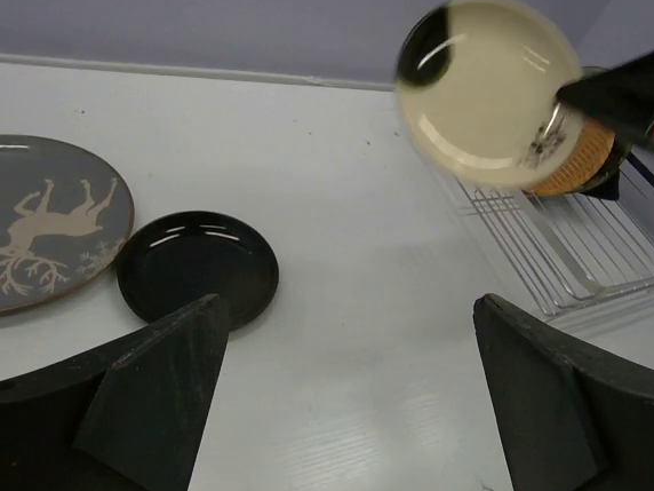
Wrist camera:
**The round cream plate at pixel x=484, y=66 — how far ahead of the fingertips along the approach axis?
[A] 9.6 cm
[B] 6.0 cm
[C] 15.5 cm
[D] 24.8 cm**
D

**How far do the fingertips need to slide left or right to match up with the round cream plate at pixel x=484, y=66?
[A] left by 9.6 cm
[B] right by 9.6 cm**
B

